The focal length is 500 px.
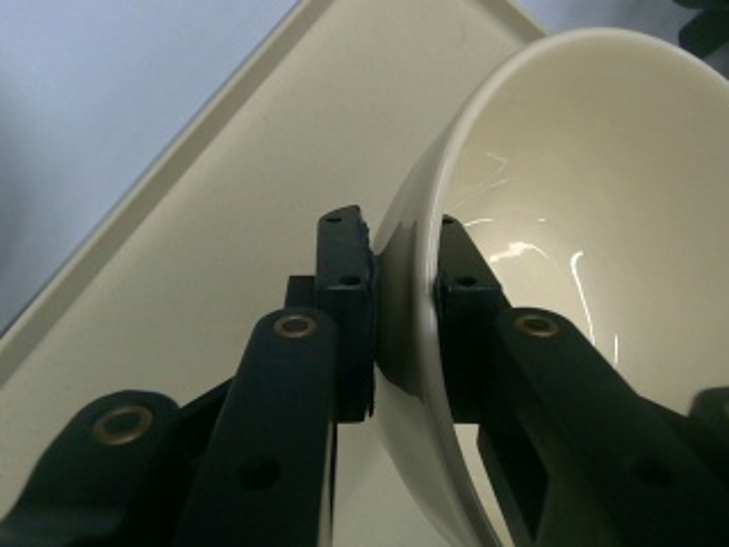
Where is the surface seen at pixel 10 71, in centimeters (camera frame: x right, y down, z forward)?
(-14.3, -8.2, 19.4)

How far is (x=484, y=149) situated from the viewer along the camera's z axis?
145mm

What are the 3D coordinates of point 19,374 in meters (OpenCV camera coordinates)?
(-0.128, 0.038, 0.179)

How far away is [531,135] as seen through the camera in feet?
0.47

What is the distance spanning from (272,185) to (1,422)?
0.451ft

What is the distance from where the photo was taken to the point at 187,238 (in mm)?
204

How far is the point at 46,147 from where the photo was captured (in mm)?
194

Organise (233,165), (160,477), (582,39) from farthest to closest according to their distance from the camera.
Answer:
1. (233,165)
2. (582,39)
3. (160,477)

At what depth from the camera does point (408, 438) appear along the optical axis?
0.291 ft

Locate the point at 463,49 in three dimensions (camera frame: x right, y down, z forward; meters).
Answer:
(0.052, -0.118, 0.261)

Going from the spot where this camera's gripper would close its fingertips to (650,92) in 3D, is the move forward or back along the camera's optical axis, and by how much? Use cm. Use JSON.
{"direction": "forward", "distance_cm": 2.2}

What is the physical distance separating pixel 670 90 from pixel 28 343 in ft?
0.72

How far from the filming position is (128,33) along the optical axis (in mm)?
211

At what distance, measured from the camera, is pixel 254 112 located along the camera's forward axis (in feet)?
0.72

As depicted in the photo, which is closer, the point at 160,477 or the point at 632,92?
the point at 160,477

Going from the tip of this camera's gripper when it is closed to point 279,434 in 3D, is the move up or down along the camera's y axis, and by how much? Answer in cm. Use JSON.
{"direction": "down", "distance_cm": 2.3}

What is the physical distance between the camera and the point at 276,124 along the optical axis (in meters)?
0.22

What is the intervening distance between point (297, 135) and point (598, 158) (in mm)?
129

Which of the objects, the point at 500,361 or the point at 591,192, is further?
the point at 591,192

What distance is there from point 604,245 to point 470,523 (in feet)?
0.41

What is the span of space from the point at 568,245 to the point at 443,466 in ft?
0.38

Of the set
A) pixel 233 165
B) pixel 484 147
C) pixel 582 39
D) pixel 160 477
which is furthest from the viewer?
pixel 233 165

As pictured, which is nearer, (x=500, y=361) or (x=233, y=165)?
(x=500, y=361)

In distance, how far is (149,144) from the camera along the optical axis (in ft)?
0.68

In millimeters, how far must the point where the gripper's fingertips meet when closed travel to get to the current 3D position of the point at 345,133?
140

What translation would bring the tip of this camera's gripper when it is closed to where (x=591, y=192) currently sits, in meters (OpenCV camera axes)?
(0.071, -0.021, 0.053)

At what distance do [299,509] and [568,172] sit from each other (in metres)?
0.14
